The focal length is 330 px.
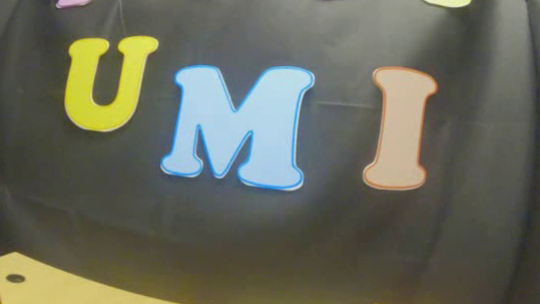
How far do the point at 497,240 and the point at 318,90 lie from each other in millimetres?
591

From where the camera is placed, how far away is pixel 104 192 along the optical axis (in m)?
0.748

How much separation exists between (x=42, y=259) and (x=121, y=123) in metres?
0.518

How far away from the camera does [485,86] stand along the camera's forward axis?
64.5cm

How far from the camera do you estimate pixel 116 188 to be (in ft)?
2.455

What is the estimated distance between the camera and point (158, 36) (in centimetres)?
79.0

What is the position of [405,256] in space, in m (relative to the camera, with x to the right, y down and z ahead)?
(0.304, 0.267, 0.649)

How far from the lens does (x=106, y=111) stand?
2.540 feet

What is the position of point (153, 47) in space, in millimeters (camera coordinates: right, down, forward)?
(-314, -316, 786)

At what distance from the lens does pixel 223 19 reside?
30.42 inches

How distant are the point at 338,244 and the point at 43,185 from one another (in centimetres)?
80.9

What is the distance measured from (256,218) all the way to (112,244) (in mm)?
396

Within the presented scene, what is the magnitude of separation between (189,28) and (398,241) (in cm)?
78.9

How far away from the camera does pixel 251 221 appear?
69.8 cm

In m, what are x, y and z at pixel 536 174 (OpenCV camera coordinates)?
(0.643, 0.054, 0.584)

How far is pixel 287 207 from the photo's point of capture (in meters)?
0.688

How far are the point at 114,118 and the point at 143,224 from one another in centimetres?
31.3

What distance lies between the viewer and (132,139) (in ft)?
2.492
